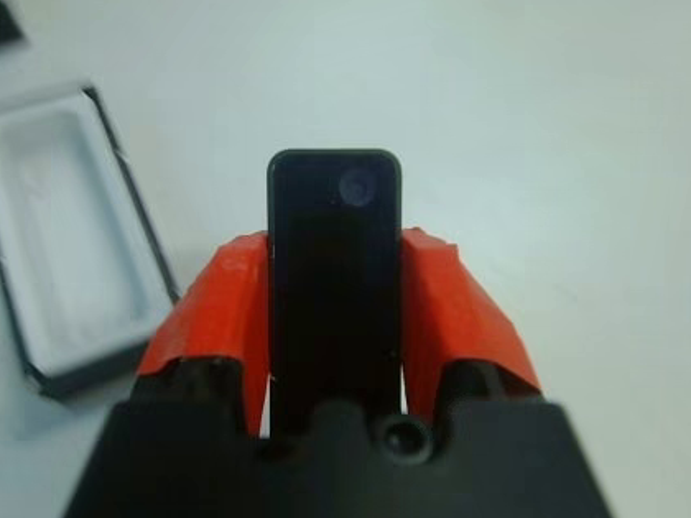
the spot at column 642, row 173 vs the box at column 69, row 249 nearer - the box at column 69, row 249
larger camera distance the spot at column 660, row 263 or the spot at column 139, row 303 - the spot at column 660, row 263
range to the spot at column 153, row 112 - 21.0 cm
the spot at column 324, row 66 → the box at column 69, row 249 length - 14.0 cm
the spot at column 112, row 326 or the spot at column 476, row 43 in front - the spot at column 112, row 326
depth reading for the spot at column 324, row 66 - 23.8 cm
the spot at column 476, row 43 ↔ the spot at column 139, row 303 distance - 21.0 cm
